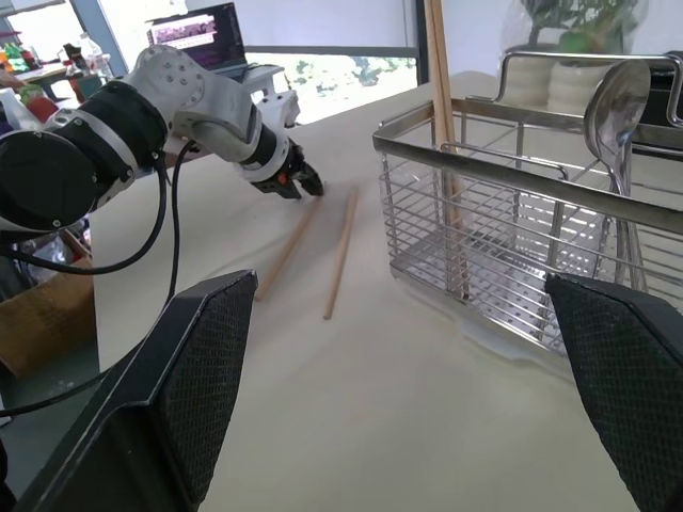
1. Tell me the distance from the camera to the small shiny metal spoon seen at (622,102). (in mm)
213
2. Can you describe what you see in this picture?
A robot arm reaches toward two thin wooden sticks on a pale table, next to a metal wire basket holding spoons and more sticks, with a laptop and a window in the background.
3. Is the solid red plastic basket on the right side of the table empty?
The basket is not red plastic but silver metal wire, and it has utensils in it.
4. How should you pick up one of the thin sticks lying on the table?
Grip it gently around the middle.
